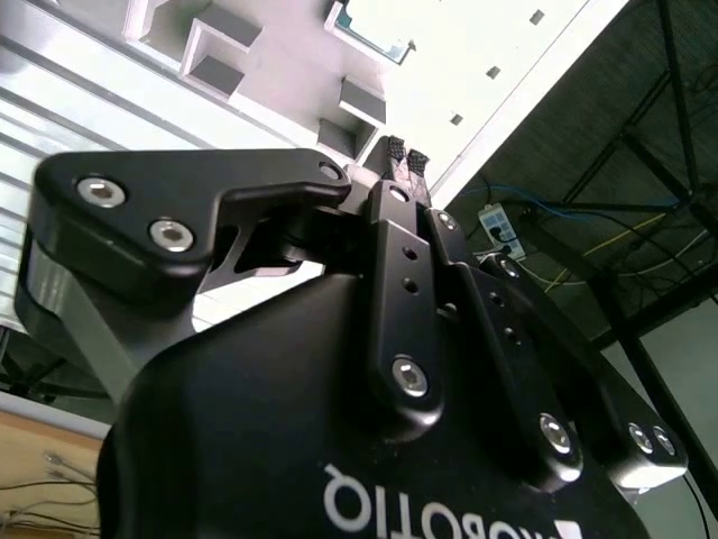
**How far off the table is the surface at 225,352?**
27.7 centimeters

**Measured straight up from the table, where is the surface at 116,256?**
26.6 centimeters

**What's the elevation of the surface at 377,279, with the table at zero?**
25.3 centimeters

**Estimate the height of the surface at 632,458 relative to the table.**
27.4 centimeters

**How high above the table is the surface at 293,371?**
27.7 centimeters

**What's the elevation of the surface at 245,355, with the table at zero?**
27.7 centimeters

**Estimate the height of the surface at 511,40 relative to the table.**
0.0 centimeters

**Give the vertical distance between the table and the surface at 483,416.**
27.4 centimeters

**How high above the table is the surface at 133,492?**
29.9 centimeters

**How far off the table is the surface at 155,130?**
0.0 centimeters

